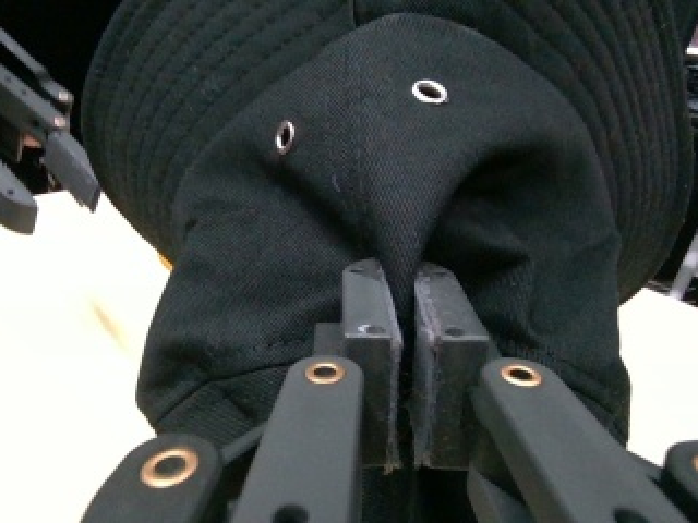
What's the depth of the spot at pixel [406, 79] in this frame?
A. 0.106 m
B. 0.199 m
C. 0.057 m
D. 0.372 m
A
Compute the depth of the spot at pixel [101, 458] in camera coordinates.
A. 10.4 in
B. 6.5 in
A
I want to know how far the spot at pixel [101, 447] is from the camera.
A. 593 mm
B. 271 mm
B
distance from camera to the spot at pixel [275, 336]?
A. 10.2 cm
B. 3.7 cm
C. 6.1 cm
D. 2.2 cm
A
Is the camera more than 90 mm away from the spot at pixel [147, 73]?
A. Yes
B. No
A
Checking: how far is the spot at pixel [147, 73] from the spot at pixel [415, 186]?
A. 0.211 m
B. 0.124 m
B
